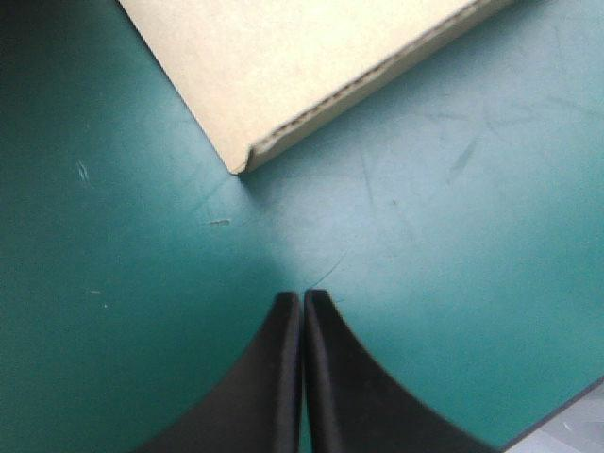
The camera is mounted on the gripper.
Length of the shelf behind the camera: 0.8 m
Input: Now find how far point <476, 114> is from the box at <284, 76>. In inches, please. No need to be exact. Leave out the unit.
Output: 3
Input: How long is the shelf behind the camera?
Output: 0.8 m
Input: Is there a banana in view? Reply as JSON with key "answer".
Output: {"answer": "no"}
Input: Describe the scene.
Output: A flat beige object with a straight edge and a corner lies at the top of a scuffed green surface. Two dark, pointed gripper fingers reach in from the bottom, close together. A pale area shows beyond the surface at the lower right.
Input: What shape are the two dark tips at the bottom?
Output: Long, narrow and pointed
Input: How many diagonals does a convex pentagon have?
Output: A convex pentagon has five diagonals.
Input: Depth reading at the box at <284, 76>, in inches? No need to be exact. Leave out the unit.
Output: 7
